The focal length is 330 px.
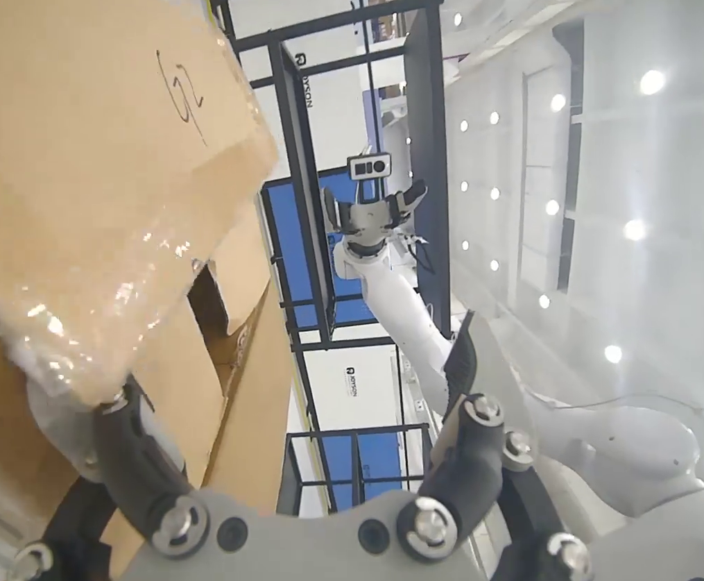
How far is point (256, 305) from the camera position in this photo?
319 millimetres

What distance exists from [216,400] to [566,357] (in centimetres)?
560.0

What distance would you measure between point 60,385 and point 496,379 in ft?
0.380

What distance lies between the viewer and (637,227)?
3.801 metres

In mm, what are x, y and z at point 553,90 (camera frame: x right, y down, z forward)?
(2430, -2404, 4245)

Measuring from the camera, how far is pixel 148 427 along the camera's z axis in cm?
6.6

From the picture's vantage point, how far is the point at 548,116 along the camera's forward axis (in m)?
4.383

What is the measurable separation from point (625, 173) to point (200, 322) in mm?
4777

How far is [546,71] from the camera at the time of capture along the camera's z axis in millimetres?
4256

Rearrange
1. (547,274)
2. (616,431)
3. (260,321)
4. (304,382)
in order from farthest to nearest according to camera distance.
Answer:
1. (547,274)
2. (304,382)
3. (616,431)
4. (260,321)

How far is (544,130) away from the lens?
4457mm

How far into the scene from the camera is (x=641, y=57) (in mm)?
3303

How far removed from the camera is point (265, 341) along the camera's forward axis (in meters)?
0.312

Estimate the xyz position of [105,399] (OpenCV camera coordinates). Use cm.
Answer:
(-5.9, 2.6, 7.1)

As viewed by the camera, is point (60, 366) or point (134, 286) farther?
point (134, 286)

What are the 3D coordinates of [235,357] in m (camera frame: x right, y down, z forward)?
(-0.091, 0.053, 0.251)

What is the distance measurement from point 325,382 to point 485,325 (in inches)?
143.68

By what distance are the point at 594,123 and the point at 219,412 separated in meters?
5.023

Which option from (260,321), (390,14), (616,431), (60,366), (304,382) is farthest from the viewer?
(304,382)

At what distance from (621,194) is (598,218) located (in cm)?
34.7

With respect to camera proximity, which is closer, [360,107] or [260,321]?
[260,321]

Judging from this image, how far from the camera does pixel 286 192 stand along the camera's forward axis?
290.5cm
